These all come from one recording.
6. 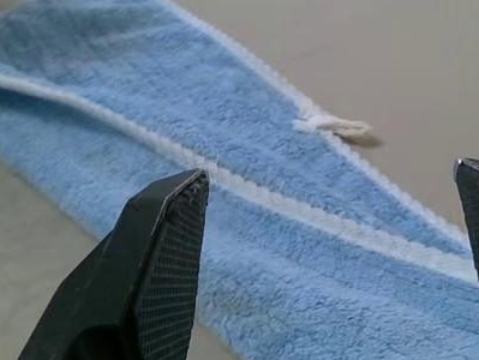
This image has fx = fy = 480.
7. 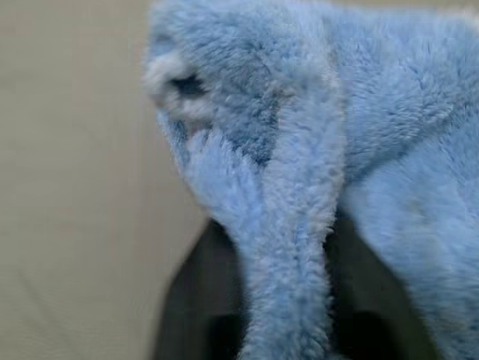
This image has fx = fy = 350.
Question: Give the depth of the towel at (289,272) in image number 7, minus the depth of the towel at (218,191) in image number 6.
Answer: -167 mm.

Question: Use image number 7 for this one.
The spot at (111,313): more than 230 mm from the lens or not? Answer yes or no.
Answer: No.

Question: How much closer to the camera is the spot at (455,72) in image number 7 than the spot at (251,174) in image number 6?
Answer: 144 mm.

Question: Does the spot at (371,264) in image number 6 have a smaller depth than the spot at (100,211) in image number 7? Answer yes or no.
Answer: No.

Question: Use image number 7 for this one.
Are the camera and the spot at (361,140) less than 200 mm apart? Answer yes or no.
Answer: Yes.

